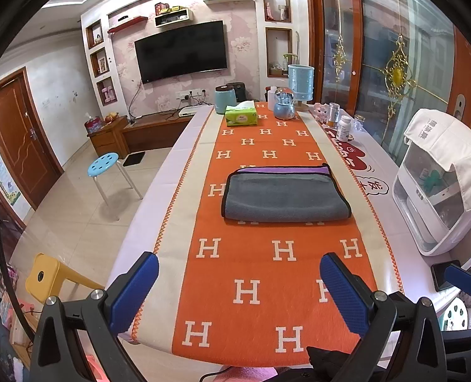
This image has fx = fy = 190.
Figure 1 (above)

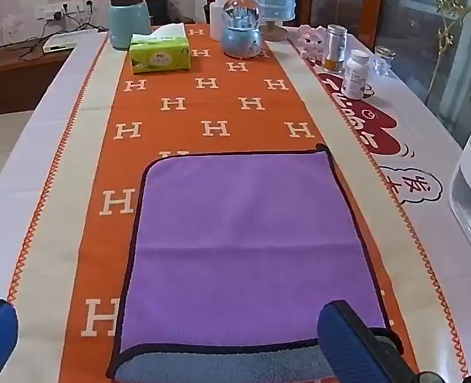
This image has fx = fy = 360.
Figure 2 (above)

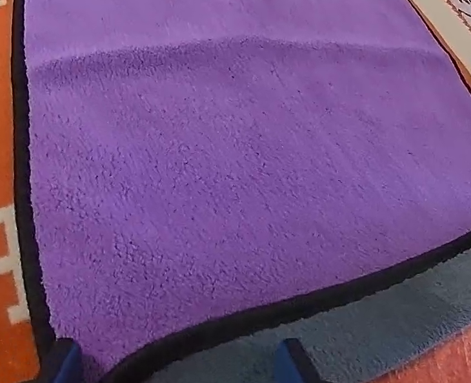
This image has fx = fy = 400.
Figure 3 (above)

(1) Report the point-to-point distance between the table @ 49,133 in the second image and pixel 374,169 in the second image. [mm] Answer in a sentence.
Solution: The distance of the table @ 49,133 in the second image from pixel 374,169 in the second image is about 574 mm.
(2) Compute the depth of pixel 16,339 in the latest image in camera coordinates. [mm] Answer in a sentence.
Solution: From the lens, pixel 16,339 in the latest image is about 115 mm away.
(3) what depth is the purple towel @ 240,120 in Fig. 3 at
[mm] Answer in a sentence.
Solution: The purple towel @ 240,120 in Fig. 3 lies at roughly 176 mm from the camera.
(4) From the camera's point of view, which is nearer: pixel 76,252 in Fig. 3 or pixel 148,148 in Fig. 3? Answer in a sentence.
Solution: Between pixel 76,252 in Fig. 3 and pixel 148,148 in Fig. 3, the lens is nearest to pixel 76,252 in Fig. 3.
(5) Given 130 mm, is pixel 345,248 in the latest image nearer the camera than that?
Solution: no
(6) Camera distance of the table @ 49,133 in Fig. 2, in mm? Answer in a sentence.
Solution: Seen from the camera, the table @ 49,133 in Fig. 2 lies at a depth of 587 mm.
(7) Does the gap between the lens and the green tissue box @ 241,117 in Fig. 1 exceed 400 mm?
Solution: yes
